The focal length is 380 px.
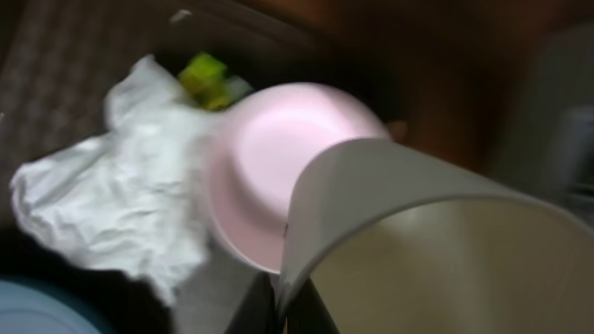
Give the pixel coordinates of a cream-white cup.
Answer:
[464, 271]

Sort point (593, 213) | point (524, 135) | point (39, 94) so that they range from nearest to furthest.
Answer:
point (593, 213) < point (39, 94) < point (524, 135)

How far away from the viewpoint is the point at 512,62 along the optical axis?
1.006ft

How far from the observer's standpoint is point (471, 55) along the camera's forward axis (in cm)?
30.1

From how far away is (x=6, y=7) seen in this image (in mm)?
244

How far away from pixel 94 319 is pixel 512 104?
1.127 ft

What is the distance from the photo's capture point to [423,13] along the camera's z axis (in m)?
0.29

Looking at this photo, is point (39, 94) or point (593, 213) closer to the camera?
point (593, 213)

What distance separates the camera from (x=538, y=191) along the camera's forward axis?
26.1 cm

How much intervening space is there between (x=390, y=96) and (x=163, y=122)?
0.553ft

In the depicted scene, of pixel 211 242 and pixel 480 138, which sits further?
pixel 480 138

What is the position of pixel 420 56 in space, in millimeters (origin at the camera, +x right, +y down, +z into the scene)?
(93, -84, 295)

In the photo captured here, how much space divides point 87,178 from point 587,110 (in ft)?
1.04

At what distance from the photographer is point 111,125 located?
245 millimetres

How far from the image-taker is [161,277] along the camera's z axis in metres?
0.27

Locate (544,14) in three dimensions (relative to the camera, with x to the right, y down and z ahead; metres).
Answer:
(0.193, -0.120, 0.307)

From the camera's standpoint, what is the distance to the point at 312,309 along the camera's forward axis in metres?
0.07

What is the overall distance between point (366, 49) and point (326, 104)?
0.08m
